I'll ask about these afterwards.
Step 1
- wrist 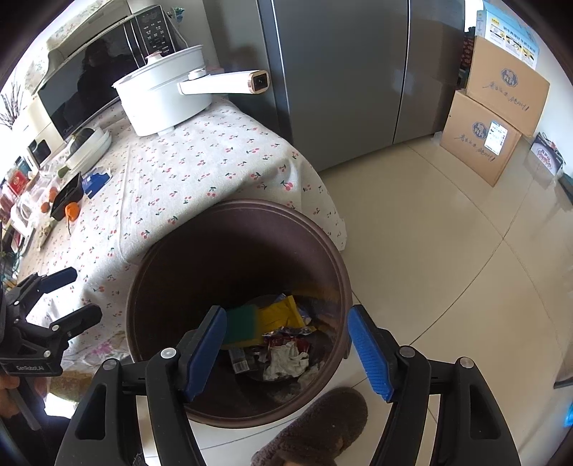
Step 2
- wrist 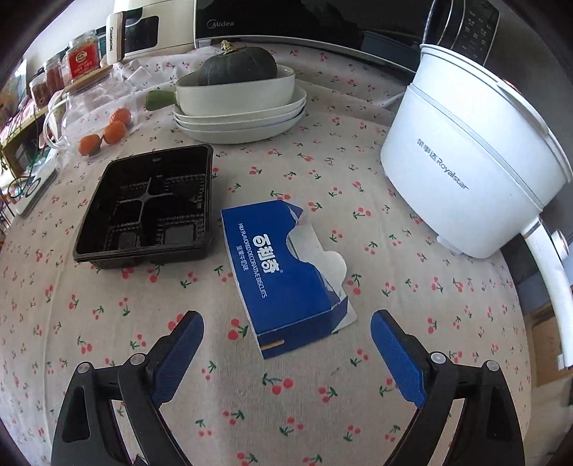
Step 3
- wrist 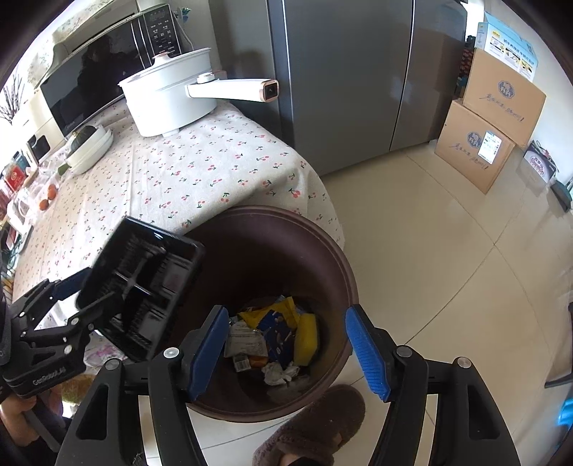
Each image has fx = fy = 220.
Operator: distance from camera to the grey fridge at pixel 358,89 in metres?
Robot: 0.435
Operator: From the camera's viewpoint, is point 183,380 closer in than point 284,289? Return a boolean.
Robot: True
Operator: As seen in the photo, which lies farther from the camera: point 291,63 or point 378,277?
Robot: point 378,277
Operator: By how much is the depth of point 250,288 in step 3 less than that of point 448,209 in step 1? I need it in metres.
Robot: 0.112
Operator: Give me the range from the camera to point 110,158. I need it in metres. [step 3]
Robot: 0.386
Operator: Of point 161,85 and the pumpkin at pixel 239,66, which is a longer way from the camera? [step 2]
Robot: point 161,85
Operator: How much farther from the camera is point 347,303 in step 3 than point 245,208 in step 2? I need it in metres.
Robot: 0.071
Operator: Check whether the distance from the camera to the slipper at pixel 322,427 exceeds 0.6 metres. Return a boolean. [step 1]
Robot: False
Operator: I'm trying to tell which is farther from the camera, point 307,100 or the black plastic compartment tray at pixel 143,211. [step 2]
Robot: point 307,100
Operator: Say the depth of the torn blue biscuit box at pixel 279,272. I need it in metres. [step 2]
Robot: 0.128
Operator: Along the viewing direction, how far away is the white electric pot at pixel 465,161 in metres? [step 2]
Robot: 0.128
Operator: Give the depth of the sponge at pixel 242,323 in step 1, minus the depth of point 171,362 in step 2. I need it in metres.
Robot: 0.343
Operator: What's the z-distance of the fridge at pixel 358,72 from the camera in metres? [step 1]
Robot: 0.388
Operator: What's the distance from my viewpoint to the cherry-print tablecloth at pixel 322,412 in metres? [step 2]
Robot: 0.106
